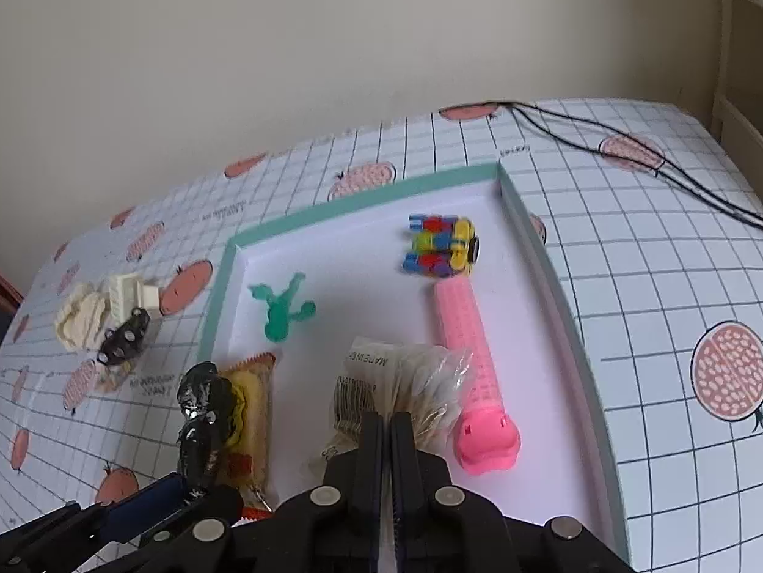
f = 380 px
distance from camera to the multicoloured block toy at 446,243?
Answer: It's about 21.4 centimetres away.
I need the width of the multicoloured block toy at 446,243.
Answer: Just about 4.0 centimetres.
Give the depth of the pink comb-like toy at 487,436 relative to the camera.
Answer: The camera is 15.5 centimetres from the pink comb-like toy at 487,436.
